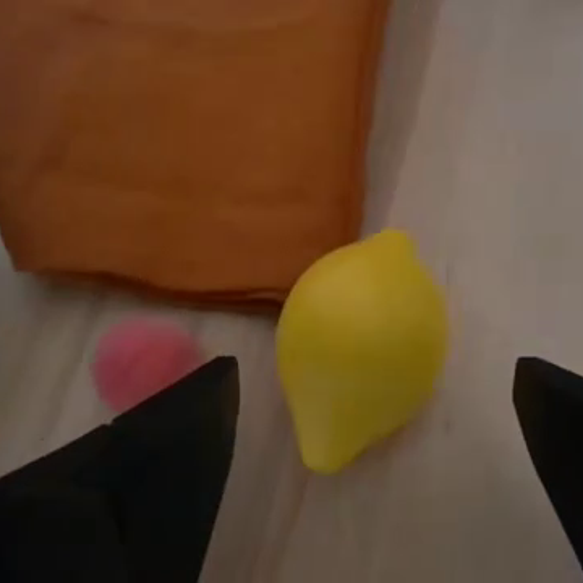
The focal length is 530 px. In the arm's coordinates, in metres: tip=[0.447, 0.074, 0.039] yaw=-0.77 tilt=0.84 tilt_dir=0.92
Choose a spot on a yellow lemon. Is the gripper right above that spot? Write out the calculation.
Yellow lemon: pixel (361, 347)
Spot straight below the gripper: (384, 403)
Error right in the picture ≈ -0.005 m
Error up in the picture ≈ 0.011 m
Picture right, in the arm's axes = (cos(yaw), sin(yaw)) = (cos(-0.77), sin(-0.77)) = (0.718, -0.696)
Picture up, in the arm's axes = (-sin(yaw), cos(yaw)) = (0.696, 0.718)
Move = error right × picture right + error up × picture up = -0.005 × (0.718, -0.696) + 0.011 × (0.696, 0.718) = (0.004, 0.011) m
New position = tip + move = (0.447, 0.074) + (0.004, 0.011) = (0.451, 0.085) m
Length of the move = √(0.004² + 0.011²) = 0.012 m
Lined up (within 0.02 m)? 0.012 < 0.02, so yes
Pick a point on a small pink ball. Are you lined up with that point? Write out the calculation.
Small pink ball: pixel (143, 360)
Spot straight below the gripper: (384, 403)
Error right in the picture ≈ -0.066 m
Error up in the picture ≈ 0.017 m
Picture right, in the arm's axes = (cos(yaw), sin(yaw)) = (cos(-0.77), sin(-0.77)) = (0.718, -0.696)
Picture up, in the arm's axes = (-sin(yaw), cos(yaw)) = (0.696, 0.718)
Move = error right × picture right + error up × picture up = -0.066 × (0.718, -0.696) + 0.017 × (0.696, 0.718) = (-0.036, 0.058) m
New position = tip + move = (0.447, 0.074) + (-0.036, 0.058) = (0.411, 0.132) m
Length of the move = √((-0.036)² + 0.058²) = 0.068 m
Lined up (within 0.02 m)? 0.068 ≥ 0.02, so no
